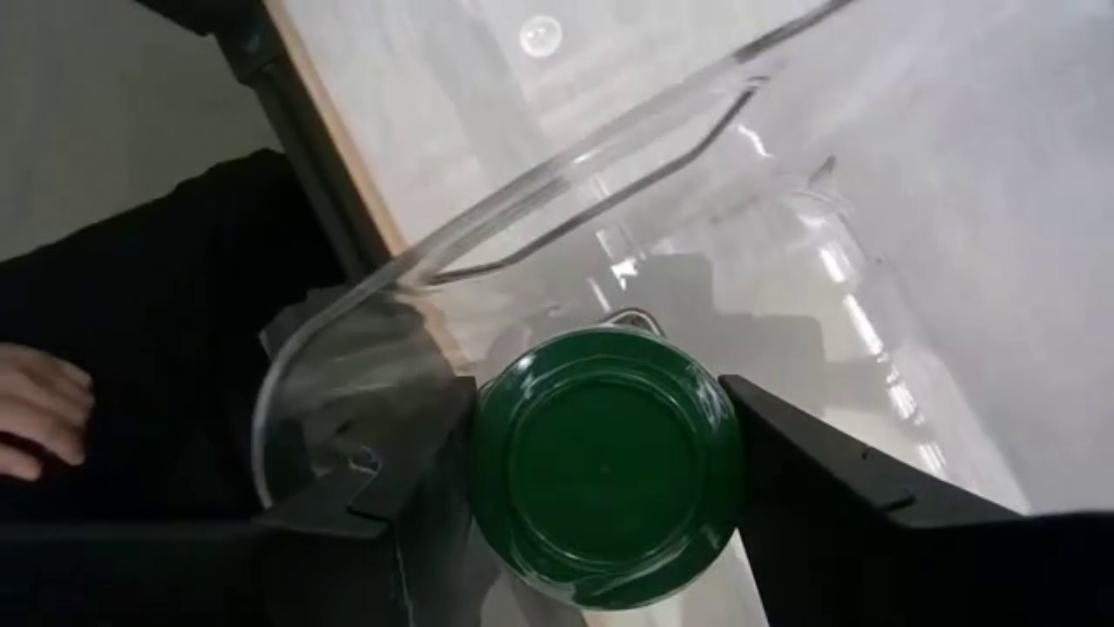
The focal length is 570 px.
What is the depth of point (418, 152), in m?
0.22
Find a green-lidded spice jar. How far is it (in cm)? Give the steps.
Pixel: (606, 464)
Edges: (543, 342), (670, 594)
Span in pixels = √((670 - 543)² + (594 - 342)²) = 282 px
Actual span ≈ 4.3 cm
Depth = focal length × actual span / span in pixels = 570 × 4.3 / 282 = 8.7 cm
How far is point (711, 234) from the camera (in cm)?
19.8
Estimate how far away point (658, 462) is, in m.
0.09
